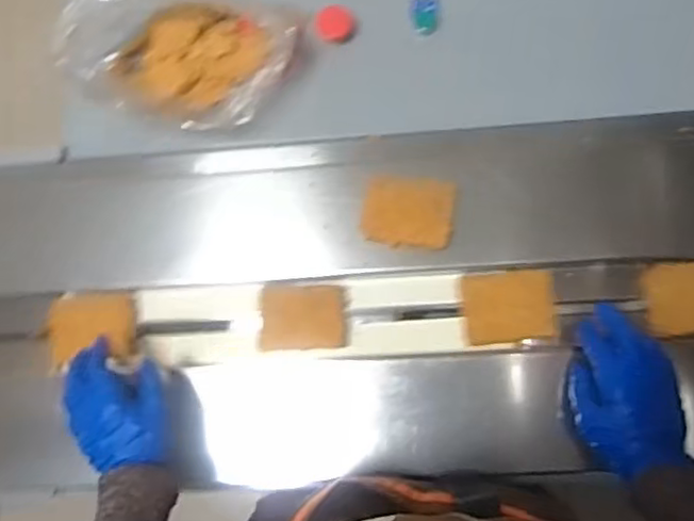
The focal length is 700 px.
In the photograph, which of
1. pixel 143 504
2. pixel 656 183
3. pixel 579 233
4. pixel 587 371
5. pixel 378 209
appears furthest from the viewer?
pixel 579 233

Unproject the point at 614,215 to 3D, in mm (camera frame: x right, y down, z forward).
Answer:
(432, -72, 1145)

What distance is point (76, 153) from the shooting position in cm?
80.7

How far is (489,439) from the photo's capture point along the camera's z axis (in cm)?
121.8

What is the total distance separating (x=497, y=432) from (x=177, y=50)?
819 millimetres

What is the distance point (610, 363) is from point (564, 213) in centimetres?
64.2

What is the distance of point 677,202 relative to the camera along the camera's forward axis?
40.29 inches

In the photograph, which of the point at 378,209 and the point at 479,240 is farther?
the point at 479,240

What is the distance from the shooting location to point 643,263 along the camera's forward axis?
725mm

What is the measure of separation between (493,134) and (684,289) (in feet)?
1.910

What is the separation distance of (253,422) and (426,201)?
61.3cm

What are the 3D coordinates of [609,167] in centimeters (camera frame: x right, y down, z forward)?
(40.9, -14.4, 110.8)

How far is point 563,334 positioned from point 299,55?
41.7cm

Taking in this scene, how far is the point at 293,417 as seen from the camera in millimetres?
1160

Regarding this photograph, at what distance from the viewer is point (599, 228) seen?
117.8cm

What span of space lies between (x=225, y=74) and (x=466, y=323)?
37.2 cm

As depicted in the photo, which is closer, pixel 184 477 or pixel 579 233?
pixel 184 477

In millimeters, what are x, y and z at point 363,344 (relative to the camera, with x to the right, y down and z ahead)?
(17, 90, 747)

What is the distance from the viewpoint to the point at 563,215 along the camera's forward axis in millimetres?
1219

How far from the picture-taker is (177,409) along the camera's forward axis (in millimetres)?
734

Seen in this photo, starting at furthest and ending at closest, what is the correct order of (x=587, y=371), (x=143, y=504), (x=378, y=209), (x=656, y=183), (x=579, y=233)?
(x=579, y=233) > (x=656, y=183) > (x=378, y=209) > (x=587, y=371) > (x=143, y=504)

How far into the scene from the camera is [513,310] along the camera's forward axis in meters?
0.708
